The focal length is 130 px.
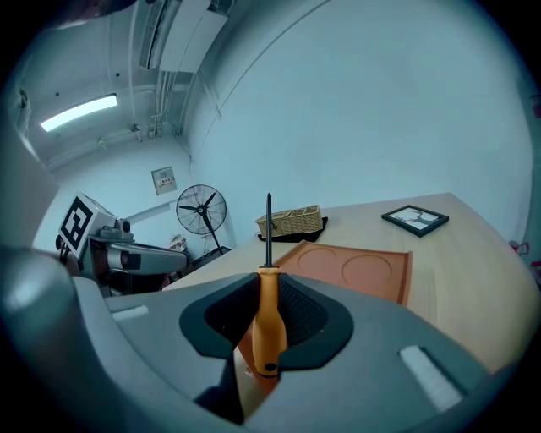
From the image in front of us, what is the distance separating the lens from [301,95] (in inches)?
25.37

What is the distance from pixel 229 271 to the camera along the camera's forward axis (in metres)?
0.438

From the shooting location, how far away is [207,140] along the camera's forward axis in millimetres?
1721

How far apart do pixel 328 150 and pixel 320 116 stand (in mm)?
215

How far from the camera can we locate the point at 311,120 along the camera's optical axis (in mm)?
681

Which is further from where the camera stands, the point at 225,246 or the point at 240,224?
the point at 225,246

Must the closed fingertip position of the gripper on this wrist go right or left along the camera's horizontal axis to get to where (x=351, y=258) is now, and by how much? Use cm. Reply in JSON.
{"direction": "right", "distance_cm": 15.7}

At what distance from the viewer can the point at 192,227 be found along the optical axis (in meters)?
1.828

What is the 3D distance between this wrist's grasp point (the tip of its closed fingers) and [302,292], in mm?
43

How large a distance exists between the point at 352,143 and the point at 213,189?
1932mm

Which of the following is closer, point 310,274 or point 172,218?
point 310,274

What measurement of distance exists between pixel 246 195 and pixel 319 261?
4.384 ft

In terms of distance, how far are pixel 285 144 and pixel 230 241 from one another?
2.111 meters

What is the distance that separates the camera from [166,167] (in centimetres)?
225.5

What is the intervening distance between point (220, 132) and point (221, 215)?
4.087 feet

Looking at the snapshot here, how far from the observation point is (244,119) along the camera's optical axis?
1.060 meters

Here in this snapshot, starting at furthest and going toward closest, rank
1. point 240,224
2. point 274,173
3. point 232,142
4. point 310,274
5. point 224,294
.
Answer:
1. point 240,224
2. point 232,142
3. point 274,173
4. point 310,274
5. point 224,294

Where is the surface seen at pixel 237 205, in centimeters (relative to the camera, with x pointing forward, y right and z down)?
(170.9, -46.9, -7.4)

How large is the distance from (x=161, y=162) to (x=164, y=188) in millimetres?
588

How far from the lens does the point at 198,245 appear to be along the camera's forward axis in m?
2.647

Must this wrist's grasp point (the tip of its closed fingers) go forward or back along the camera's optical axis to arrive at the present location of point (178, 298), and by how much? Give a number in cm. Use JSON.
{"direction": "back", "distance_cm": 5.5}

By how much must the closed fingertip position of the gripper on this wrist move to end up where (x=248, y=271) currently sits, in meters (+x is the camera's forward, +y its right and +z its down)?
(0.304, -0.076, 0.154)

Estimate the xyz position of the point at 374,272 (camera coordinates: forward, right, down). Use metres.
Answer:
(0.156, 0.160, 0.097)

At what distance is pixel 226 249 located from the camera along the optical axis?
264.3 centimetres

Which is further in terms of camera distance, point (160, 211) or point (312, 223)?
point (160, 211)

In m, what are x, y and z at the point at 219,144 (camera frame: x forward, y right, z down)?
(1.512, -0.704, -0.896)

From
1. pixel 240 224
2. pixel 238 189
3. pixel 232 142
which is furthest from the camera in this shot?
pixel 240 224
